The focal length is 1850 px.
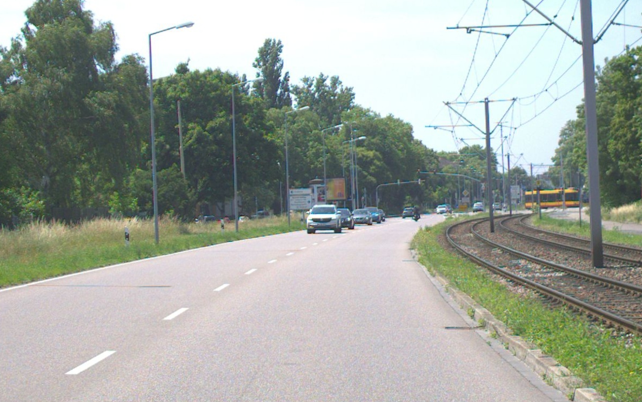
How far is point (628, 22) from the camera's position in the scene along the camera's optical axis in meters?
45.1

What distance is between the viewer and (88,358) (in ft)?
65.4

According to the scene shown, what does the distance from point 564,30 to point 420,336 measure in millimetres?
21984

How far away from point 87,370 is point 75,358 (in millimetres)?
1727

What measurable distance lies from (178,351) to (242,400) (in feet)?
18.3

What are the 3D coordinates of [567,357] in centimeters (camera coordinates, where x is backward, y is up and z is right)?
(-1816, -152, 242)

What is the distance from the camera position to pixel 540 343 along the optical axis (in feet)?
68.2

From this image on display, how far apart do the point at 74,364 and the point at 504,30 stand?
2727 centimetres

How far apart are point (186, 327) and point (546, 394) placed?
33.1 feet

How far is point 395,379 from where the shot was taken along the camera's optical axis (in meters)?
17.8

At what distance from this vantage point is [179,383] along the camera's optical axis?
1703 centimetres

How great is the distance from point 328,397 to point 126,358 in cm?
477

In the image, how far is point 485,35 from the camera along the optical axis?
1766 inches

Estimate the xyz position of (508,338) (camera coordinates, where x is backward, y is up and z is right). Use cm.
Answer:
(-2312, -171, 234)

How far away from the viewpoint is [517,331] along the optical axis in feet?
76.6

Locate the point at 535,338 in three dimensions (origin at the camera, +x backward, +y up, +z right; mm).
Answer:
(-21584, -1591, 2500)

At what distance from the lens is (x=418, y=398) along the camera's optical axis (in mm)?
15870

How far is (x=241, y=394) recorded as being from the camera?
1593 centimetres
